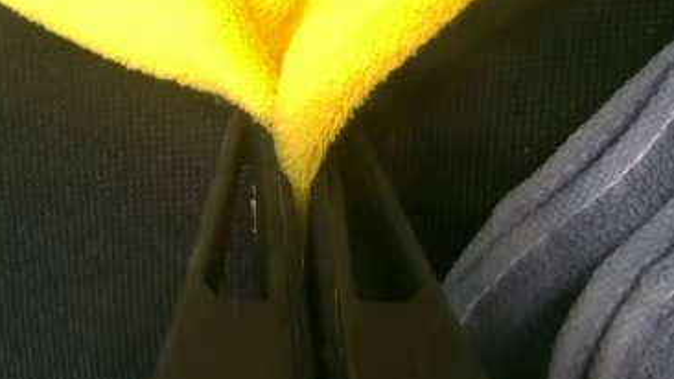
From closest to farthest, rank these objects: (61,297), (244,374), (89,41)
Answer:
(244,374) → (89,41) → (61,297)

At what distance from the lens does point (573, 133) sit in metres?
0.136

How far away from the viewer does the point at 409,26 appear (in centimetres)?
11.2

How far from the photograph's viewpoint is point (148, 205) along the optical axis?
0.135 m

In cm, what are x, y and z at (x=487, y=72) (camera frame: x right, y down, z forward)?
(3.1, -2.5, 13.1)

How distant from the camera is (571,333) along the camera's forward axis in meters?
0.119

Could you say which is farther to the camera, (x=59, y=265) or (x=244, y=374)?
(x=59, y=265)

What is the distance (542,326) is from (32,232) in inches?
4.53

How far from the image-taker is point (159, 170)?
0.436 ft

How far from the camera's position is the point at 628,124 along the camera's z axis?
131mm

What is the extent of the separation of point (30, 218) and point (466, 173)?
10.1 centimetres

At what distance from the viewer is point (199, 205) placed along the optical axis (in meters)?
0.136

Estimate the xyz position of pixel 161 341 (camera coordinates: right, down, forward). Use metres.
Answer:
(-0.043, 0.037, 0.144)

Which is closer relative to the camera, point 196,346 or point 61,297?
point 196,346

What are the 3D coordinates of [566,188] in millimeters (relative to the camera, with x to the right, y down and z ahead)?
(46, -1, 133)

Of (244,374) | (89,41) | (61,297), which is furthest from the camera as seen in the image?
(61,297)

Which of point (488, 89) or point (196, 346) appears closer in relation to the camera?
point (196, 346)

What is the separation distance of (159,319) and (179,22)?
0.236 ft

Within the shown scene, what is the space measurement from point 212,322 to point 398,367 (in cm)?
2.5

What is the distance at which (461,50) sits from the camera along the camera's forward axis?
5.10 inches

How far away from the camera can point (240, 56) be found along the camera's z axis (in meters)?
0.113

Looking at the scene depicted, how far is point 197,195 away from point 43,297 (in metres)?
0.047

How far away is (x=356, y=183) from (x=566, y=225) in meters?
0.051
